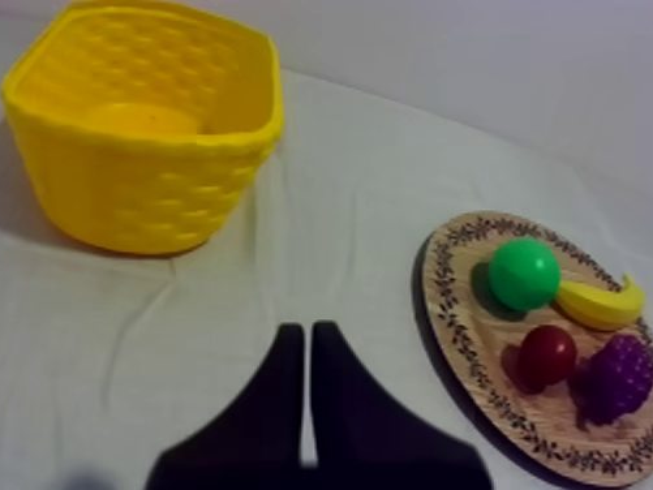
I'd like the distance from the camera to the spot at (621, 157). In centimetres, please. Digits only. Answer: 79.4
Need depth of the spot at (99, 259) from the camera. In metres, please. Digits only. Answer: 0.333
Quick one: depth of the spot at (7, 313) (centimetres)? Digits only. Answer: 27.2
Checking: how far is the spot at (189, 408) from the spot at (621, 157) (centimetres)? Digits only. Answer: 84.6
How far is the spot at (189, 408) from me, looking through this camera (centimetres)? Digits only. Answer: 27.2
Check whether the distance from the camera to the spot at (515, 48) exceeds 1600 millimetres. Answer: No
